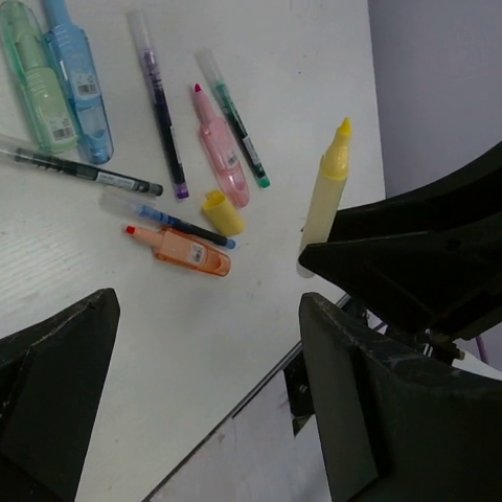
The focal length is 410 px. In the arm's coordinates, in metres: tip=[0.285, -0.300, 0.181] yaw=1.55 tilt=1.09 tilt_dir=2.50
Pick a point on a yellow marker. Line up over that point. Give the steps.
Yellow marker: at (335, 164)
Where the gripper would land: (22, 267)
Error right in the picture ≈ 0.082 m
Error up in the picture ≈ 0.057 m
Picture right, in the arm's axes = (cos(yaw), sin(yaw)) = (cos(1.55), sin(1.55)) = (0.021, 1.000)
Picture up, in the arm's axes = (-sin(yaw), cos(yaw)) = (-1.000, 0.021)
Move = error right × picture right + error up × picture up = 0.082 × (0.021, 1.000) + 0.057 × (-1.000, 0.021) = (-0.055, 0.083) m
Goal = tip + move = (0.285, -0.300) + (-0.055, 0.083) = (0.230, -0.217) m
Length of the move = √((-0.055)² + 0.083²) = 0.100 m
Lined up already (within 0.02 m)? 0.100 ≥ 0.02, so no
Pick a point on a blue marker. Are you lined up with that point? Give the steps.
Blue marker: at (67, 41)
Where the gripper would land: (22, 267)
Error right in the picture ≈ 0.024 m
Error up in the picture ≈ 0.140 m
Picture right, in the arm's axes = (cos(yaw), sin(yaw)) = (cos(1.55), sin(1.55)) = (0.021, 1.000)
Picture up, in the arm's axes = (-sin(yaw), cos(yaw)) = (-1.000, 0.021)
Move = error right × picture right + error up × picture up = 0.024 × (0.021, 1.000) + 0.140 × (-1.000, 0.021) = (-0.139, 0.027) m
Goal = tip + move = (0.285, -0.300) + (-0.139, 0.027) = (0.146, -0.273) m
Length of the move = √((-0.139)² + 0.027²) = 0.142 m
Lined up (within 0.02 m)? 0.142 ≥ 0.02, so no
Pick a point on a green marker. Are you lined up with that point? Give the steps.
Green marker: at (206, 62)
Where the gripper would land: (22, 267)
Error right in the picture ≈ 0.153 m
Error up in the picture ≈ 0.164 m
Picture right, in the arm's axes = (cos(yaw), sin(yaw)) = (cos(1.55), sin(1.55)) = (0.021, 1.000)
Picture up, in the arm's axes = (-sin(yaw), cos(yaw)) = (-1.000, 0.021)
Move = error right × picture right + error up × picture up = 0.153 × (0.021, 1.000) + 0.164 × (-1.000, 0.021) = (-0.161, 0.156) m
Goal = tip + move = (0.285, -0.300) + (-0.161, 0.156) = (0.124, -0.144) m
Length of the move = √((-0.161)² + 0.156²) = 0.224 m
Lined up (within 0.02 m)? 0.224 ≥ 0.02, so no
